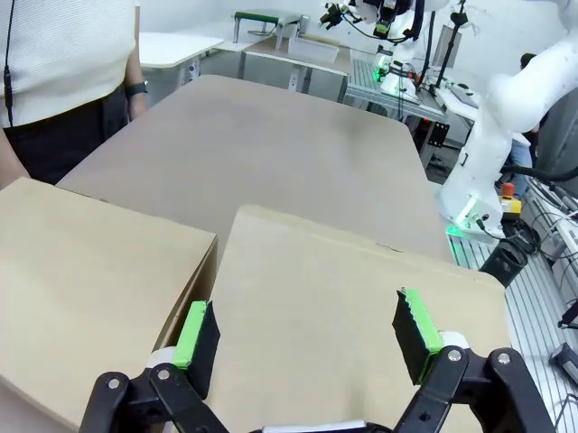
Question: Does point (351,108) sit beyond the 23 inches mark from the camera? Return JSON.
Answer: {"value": true}

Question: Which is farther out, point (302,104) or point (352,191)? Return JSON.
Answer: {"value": "point (302,104)"}

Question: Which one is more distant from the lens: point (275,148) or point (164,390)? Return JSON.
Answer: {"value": "point (275,148)"}

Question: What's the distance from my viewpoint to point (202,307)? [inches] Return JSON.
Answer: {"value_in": 5.0}

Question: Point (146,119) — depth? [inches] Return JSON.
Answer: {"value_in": 25.9}

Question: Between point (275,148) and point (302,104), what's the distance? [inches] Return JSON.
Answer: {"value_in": 11.4}

